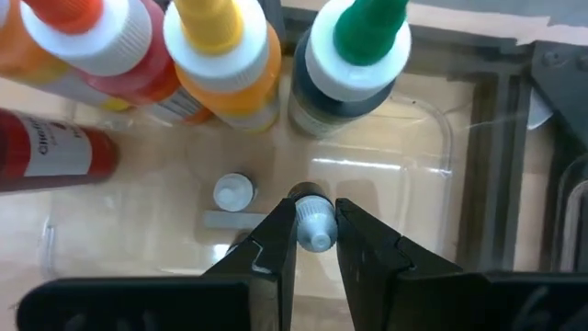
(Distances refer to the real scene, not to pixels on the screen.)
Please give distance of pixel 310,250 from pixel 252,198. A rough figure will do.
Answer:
Roughly 2 inches in a straight line.
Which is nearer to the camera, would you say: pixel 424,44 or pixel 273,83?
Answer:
The closer one is pixel 273,83.
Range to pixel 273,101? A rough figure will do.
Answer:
5 inches or so.
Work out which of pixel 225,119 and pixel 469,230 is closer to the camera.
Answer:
It's pixel 225,119.
